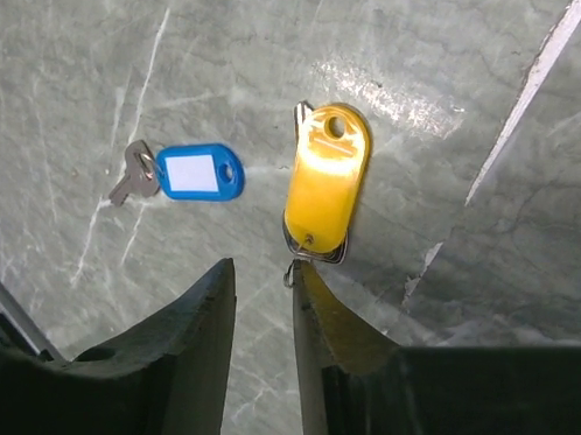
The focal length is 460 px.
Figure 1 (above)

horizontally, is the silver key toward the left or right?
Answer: Left.
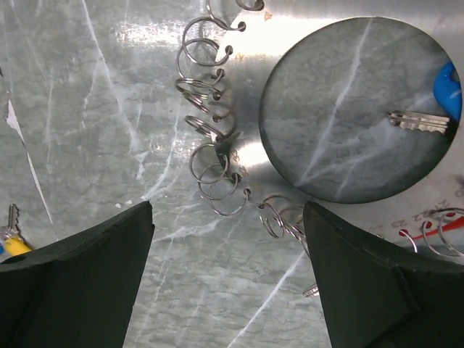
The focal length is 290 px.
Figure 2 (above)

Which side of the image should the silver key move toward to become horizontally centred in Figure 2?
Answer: Left.
